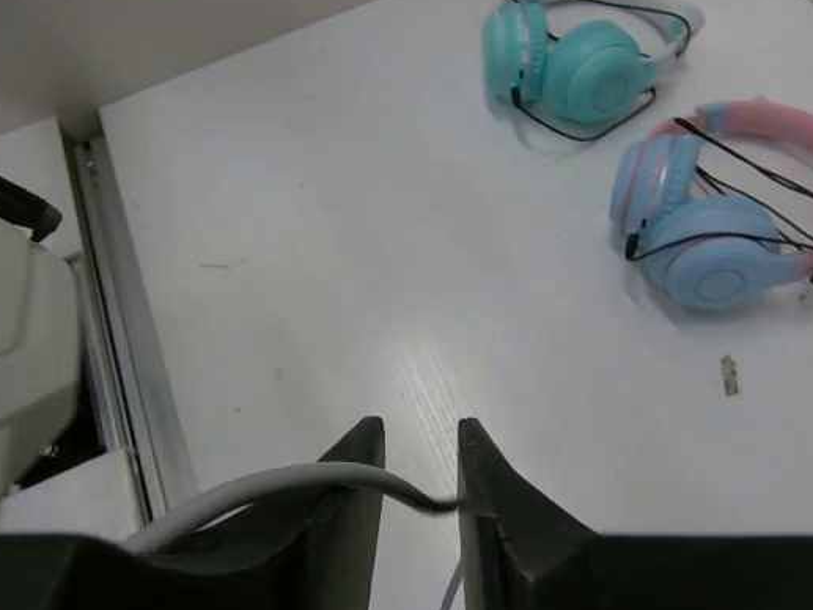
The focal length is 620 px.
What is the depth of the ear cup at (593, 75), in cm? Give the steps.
Real size ≈ 8.2 cm
Endpoints: (556, 44), (628, 104)
Size in the image = √((628 − 556)² + (104 − 44)²) = 94 px
Depth = focal length × real size ÷ size in the image = 620 × 8.2 ÷ 94 = 54.1 cm
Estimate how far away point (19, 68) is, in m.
0.586
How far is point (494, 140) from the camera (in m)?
0.567
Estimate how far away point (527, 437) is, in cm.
43.9
